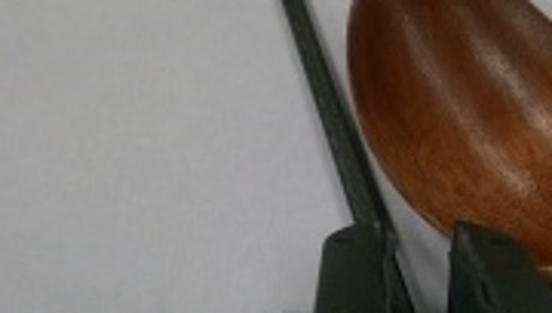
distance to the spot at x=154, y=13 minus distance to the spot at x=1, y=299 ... 27 millimetres
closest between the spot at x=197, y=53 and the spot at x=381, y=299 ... the spot at x=381, y=299
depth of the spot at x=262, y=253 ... 123 millimetres
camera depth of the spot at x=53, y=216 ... 137 millimetres
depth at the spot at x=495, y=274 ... 77 millimetres
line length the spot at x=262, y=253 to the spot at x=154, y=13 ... 64 millimetres
